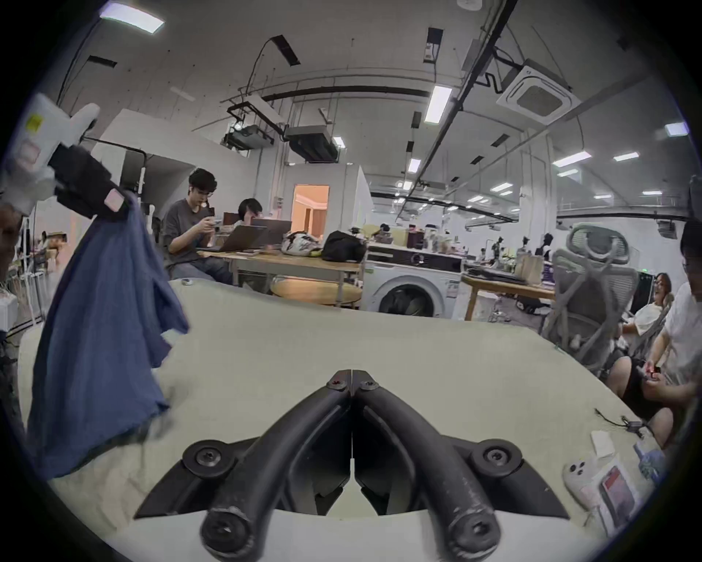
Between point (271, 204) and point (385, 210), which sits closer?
point (271, 204)

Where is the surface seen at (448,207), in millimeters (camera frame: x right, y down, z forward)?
(3798, -2871, 7181)

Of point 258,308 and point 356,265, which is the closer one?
point 258,308

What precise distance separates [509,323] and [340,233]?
280.7 cm

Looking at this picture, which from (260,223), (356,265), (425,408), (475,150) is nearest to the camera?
(425,408)

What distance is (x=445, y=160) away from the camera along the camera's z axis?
272.43 inches

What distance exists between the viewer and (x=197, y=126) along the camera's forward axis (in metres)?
3.690

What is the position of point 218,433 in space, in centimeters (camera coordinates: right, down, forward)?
(-20.8, 23.8, 22.4)

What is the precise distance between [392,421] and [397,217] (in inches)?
327.68

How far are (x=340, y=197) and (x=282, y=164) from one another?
6.996 feet

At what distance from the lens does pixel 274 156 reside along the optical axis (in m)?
5.116

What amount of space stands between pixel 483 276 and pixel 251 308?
1292 mm

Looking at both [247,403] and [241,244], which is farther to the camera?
[241,244]

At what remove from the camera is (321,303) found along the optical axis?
133.4cm

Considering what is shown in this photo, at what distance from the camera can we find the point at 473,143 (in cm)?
562.9

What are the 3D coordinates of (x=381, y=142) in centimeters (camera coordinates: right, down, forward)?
(115.8, -529.8, 678.8)

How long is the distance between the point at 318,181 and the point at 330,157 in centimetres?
83.2

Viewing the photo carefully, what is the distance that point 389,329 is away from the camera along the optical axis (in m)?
0.736

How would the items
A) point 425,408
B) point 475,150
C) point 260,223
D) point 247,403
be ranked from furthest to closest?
point 475,150
point 260,223
point 425,408
point 247,403

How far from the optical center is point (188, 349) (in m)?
0.408

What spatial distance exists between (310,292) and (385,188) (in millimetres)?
7356

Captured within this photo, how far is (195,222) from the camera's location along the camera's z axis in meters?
1.268

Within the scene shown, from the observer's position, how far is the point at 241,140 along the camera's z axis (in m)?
4.273
